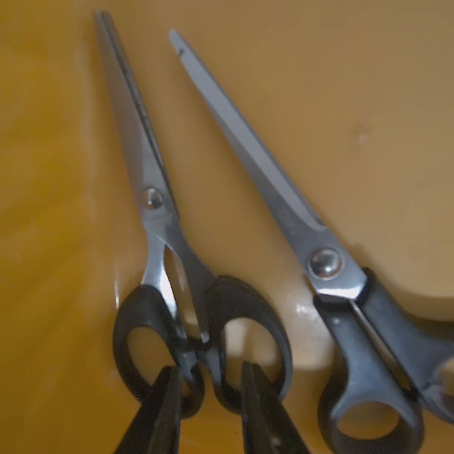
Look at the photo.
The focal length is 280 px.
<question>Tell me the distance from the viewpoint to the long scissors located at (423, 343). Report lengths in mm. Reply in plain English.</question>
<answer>Depth: 84 mm.</answer>
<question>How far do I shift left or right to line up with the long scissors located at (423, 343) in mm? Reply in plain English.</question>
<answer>That's 62 mm to the right.</answer>
